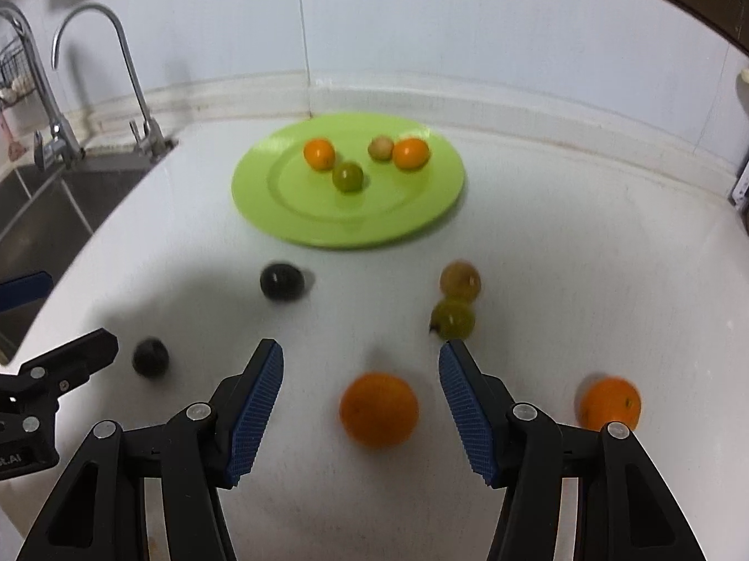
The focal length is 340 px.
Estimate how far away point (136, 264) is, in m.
0.263
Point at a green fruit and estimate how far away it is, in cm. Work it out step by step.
Position in the image: (452, 318)
Edges: (430, 319), (474, 319)
Apparent size = 474 - 430 = 44 px
True size ~ 2.7 cm
Depth = focal length * true size / apparent size = 340 * 2.7 / 44 = 20.9 cm
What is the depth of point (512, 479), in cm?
5.9
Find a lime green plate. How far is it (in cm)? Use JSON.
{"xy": [296, 204], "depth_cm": 29.7}
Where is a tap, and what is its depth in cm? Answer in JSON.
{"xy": [155, 144], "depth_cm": 40.8}
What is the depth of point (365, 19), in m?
0.334
